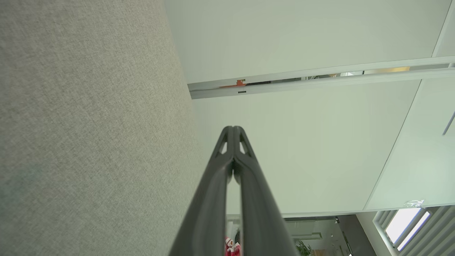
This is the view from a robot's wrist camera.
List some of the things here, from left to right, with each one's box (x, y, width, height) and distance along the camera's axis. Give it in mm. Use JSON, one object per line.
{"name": "grey fabric partition", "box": [0, 0, 206, 255], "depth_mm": 168}
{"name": "white cabinet", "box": [165, 0, 286, 84], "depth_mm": 653}
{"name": "white cabinet", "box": [193, 80, 227, 134], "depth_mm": 868}

